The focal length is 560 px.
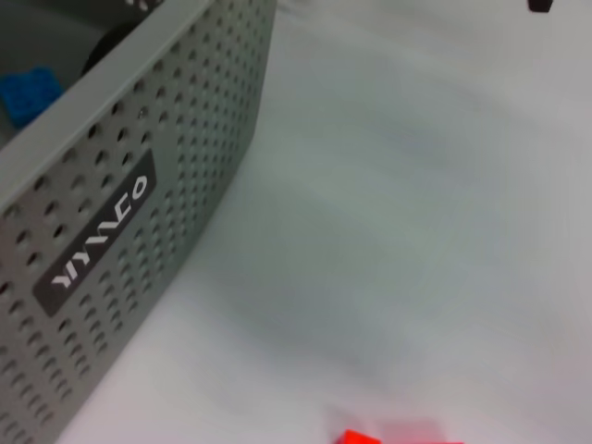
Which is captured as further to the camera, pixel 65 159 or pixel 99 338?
pixel 99 338

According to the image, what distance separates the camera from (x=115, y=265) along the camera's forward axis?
19.4 cm

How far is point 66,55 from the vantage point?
1.158 feet

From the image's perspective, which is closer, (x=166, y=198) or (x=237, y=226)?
(x=166, y=198)

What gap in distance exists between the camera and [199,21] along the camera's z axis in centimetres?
17.6

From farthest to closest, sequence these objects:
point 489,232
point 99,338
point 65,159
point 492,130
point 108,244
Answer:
point 492,130
point 489,232
point 99,338
point 108,244
point 65,159

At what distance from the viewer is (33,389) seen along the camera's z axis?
0.593 ft

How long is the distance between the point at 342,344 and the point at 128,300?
109 millimetres

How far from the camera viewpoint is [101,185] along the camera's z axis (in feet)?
0.528

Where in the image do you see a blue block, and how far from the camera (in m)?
(28, 92), 0.319 m

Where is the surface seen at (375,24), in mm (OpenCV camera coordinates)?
(64, -152, 428)

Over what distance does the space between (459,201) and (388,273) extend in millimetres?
73

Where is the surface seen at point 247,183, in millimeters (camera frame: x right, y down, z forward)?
(-25, -24, 325)

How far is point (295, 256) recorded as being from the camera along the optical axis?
0.301 meters

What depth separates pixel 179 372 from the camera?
25.7 centimetres

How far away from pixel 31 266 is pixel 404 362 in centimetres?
18.7

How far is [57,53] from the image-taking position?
0.353m

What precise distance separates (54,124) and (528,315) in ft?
0.855

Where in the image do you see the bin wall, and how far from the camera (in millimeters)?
(121,213), 181 millimeters

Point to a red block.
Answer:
(356,437)
